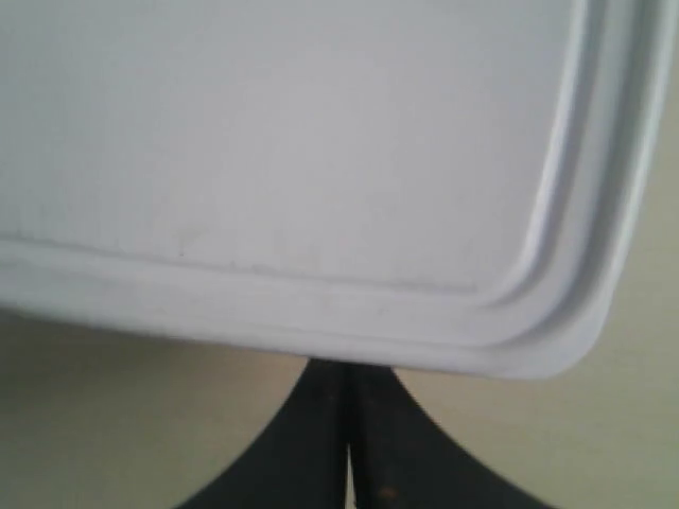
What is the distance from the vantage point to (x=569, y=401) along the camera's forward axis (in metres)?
0.153

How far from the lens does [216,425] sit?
0.562 ft

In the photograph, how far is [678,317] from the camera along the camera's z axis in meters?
0.148

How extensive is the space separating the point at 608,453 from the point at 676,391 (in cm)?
2.6

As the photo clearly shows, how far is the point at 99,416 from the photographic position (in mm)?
178

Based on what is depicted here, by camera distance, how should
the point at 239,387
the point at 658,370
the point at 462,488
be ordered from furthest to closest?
the point at 239,387, the point at 658,370, the point at 462,488

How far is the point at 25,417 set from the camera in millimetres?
183

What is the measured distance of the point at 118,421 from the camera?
17.7 cm

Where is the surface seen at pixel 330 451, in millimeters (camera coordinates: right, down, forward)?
(-1, 31, 75)

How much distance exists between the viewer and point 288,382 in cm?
16.7

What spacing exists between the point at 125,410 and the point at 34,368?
3.6cm

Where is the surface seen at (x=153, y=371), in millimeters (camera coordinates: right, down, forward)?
(-61, 45, 174)

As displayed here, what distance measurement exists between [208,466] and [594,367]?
12.4 cm

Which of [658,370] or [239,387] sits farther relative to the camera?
[239,387]

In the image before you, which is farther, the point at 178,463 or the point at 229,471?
the point at 178,463

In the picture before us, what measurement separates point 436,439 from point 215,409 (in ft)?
0.368

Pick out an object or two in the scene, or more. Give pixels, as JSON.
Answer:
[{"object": "container", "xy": [298, 137]}]

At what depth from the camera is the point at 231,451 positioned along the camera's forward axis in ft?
0.560
